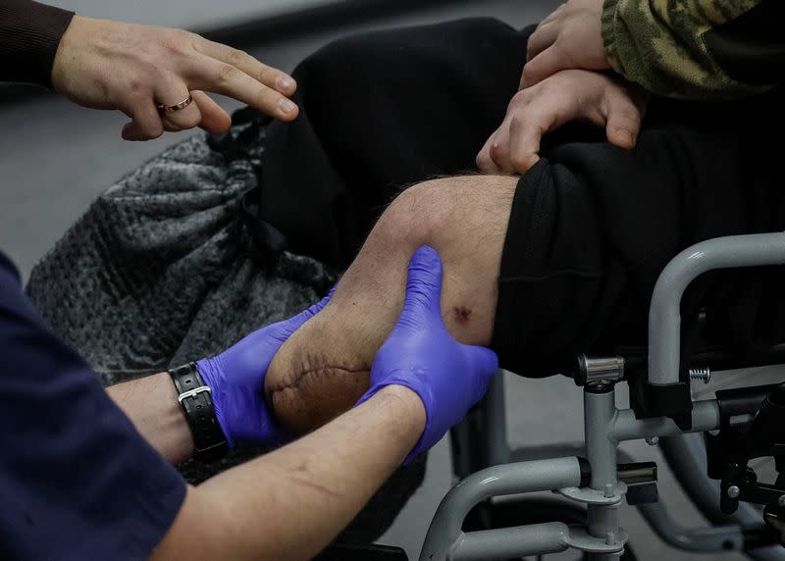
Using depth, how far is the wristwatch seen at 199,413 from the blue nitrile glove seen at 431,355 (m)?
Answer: 0.223
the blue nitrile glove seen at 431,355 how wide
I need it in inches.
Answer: 3.4
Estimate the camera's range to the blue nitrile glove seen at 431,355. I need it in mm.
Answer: 947
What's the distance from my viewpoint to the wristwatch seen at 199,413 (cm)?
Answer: 106.4
